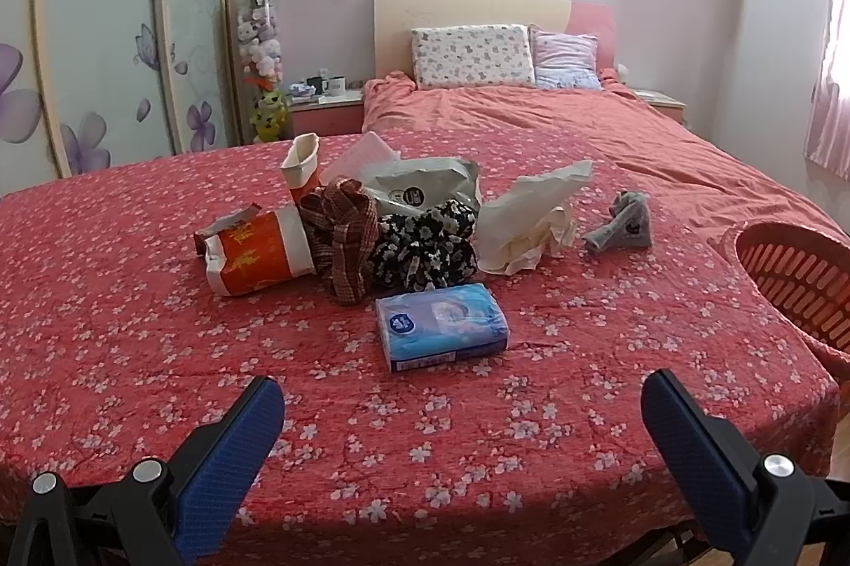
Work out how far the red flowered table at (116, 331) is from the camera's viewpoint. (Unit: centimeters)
24.7 centimeters
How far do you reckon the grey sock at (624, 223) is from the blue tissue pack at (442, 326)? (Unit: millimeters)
199 millimeters
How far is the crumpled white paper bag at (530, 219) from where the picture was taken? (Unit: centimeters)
31.4 centimeters
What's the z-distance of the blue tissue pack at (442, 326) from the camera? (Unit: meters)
0.250 meters
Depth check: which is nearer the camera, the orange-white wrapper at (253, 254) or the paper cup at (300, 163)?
The orange-white wrapper
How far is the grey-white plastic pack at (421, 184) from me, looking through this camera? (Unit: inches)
13.9 inches
